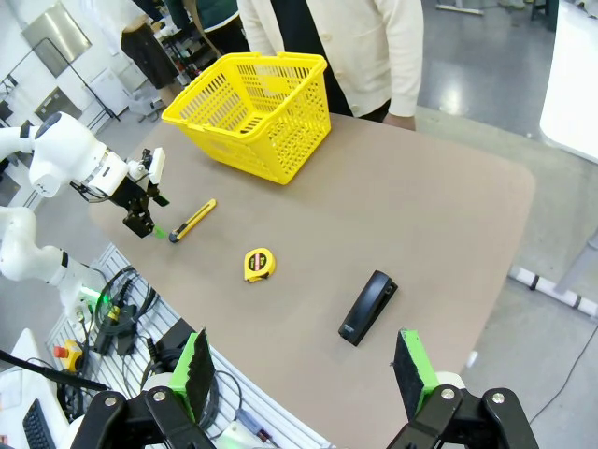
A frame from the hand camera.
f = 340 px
* **lens-to-point at (x=56, y=297) distance:** 2369 mm
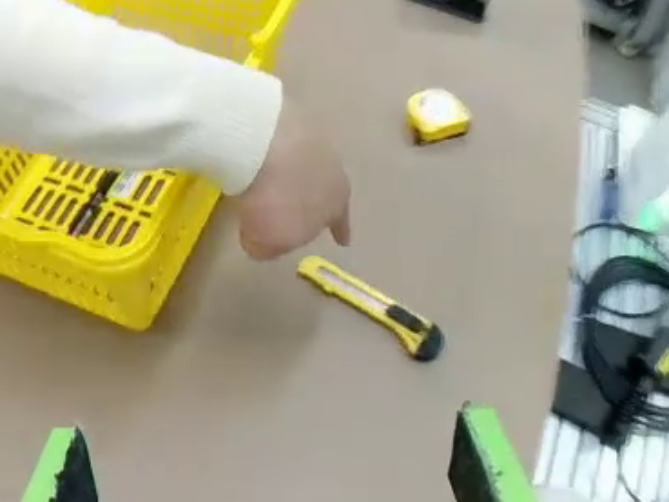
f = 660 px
* **lens-to-point at (x=281, y=279) distance:** 589 mm
